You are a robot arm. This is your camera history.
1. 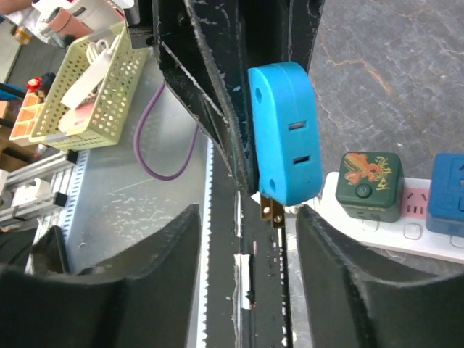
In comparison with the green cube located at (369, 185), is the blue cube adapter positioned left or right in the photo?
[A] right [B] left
[B] left
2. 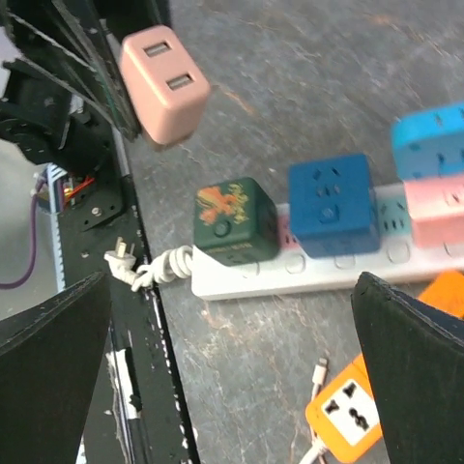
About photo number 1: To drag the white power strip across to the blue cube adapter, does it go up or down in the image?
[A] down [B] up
[B] up
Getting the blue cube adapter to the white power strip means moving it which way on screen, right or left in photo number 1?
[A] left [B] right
[B] right
